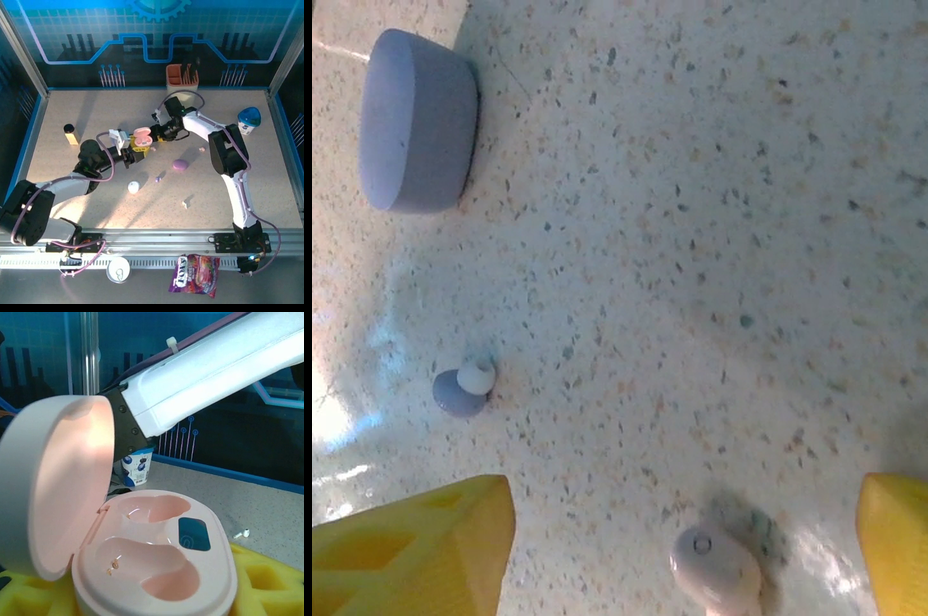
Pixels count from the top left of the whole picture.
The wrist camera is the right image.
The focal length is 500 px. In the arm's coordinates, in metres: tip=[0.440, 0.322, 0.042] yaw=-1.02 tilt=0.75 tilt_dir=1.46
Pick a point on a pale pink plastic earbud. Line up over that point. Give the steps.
Pale pink plastic earbud: at (716, 571)
Spot straight below the gripper: (753, 462)
Error right in the picture: about -0.002 m
Error up in the picture: about -0.021 m
Picture right, in the arm's axes = (cos(yaw), sin(yaw)) = (cos(-1.02), sin(-1.02)) = (0.523, -0.852)
Picture up, in the arm's axes = (-sin(yaw), cos(yaw)) = (0.852, 0.523)
Move = error right * picture right + error up * picture up = -0.002 * (0.523, -0.852) + (-0.021) * (0.852, 0.523) = (-0.019, -0.009) m
New position = tip + move = (0.440, 0.322) + (-0.019, -0.009) = (0.421, 0.313) m
Length of the move = sqrt((-0.019)^2 + (-0.009)^2) = 0.021 m
Lined up before the move (within 0.02 m)? 0.021 >= 0.02, so no
